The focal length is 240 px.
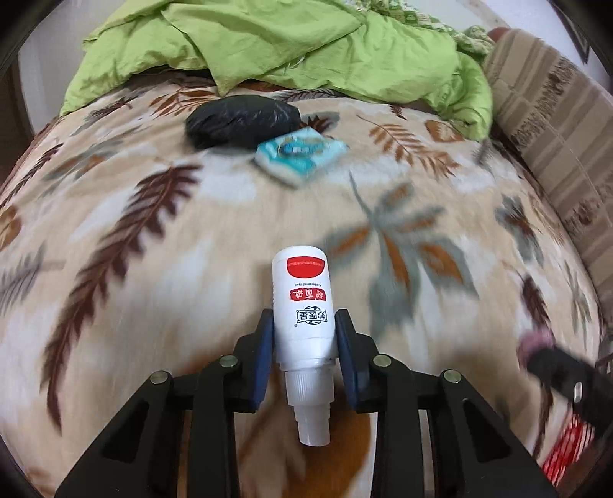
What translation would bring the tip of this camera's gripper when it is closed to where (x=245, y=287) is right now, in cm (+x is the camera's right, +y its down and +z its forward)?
(-3.5, -1.6, 0.4)

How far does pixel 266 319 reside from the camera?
0.343 ft

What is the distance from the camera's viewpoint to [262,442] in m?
0.084

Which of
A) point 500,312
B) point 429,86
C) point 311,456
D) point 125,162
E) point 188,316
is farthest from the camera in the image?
point 429,86

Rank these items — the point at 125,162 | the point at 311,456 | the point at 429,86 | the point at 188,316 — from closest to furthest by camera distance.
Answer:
the point at 311,456 < the point at 188,316 < the point at 125,162 < the point at 429,86

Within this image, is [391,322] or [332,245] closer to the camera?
[391,322]

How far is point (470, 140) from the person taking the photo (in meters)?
0.393

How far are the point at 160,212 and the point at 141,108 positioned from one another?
26.8 centimetres

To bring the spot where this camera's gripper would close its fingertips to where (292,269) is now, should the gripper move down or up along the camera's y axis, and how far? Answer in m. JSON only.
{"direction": "up", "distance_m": 0.028}

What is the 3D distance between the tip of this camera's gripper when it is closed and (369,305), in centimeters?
4.2

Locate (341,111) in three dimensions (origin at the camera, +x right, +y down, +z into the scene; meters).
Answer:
(0.056, -0.224, 0.314)

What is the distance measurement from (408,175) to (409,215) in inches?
2.78

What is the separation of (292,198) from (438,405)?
0.167m

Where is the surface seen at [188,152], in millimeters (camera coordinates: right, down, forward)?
(-115, -101, 194)

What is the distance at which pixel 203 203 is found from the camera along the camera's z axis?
16.4cm

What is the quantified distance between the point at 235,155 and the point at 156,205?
0.289 ft

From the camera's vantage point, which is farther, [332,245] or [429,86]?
[429,86]

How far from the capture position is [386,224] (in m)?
0.185

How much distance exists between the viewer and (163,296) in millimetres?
119

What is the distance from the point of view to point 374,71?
1.169 feet

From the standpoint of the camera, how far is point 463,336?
133mm

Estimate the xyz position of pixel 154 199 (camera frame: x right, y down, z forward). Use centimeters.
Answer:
(-12.2, -4.5, 15.7)

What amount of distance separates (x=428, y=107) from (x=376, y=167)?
44.0cm

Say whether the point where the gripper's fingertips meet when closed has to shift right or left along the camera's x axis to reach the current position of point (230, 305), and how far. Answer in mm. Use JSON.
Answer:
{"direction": "left", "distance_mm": 42}

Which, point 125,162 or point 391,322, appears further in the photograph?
point 125,162

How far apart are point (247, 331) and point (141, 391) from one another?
0.070 meters

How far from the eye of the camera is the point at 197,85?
0.300 metres
